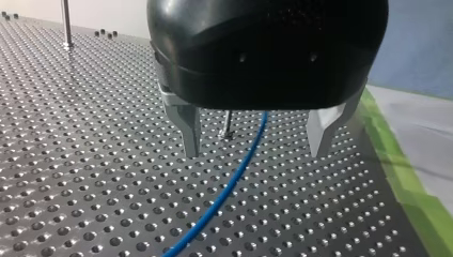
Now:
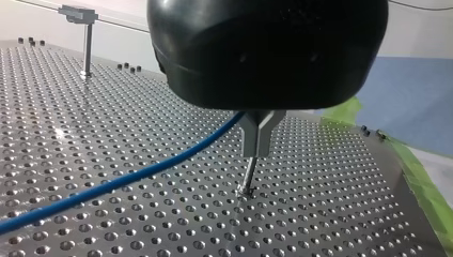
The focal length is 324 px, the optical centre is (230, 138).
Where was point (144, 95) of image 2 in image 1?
[126, 60]
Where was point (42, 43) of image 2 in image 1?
[15, 16]
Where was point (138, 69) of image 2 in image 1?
[114, 34]
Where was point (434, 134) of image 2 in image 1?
[392, 70]
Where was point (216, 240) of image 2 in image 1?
[207, 171]
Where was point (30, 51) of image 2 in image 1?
[8, 27]
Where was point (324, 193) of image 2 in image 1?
[289, 130]
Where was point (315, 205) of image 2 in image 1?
[282, 139]
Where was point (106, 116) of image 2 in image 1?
[98, 83]
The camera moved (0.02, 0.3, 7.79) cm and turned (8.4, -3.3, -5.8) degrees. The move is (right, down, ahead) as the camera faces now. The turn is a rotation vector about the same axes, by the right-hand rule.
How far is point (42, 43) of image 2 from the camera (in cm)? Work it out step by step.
Match in image 1: (15, 16)
Lens distortion: small
Without the rotation = (15, 16) rotated by (-8.4, 3.3, 5.8) degrees = (60, 53)
Parallax in x = 60 - 42 = 18 px
Pixels from centre = 60 - 230 = -170 px
Depth = (focal length * move right - pixels from centre * move ahead) / parallax = (324 * 0.02 - (-170) * 7.79) / 18 = (6.48 - (-1324.3)) / 18 = 1330.78 / 18 = 73.9 cm
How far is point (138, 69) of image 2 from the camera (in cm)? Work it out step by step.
Match in image 1: (114, 34)
Lens distortion: small
Without the rotation = (114, 34) rotated by (-8.4, 3.3, 5.8) degrees = (147, 76)
Parallax in x = 147 - 138 = 9 px, too small to triangulate
Depth by eye ~ 71.7 cm
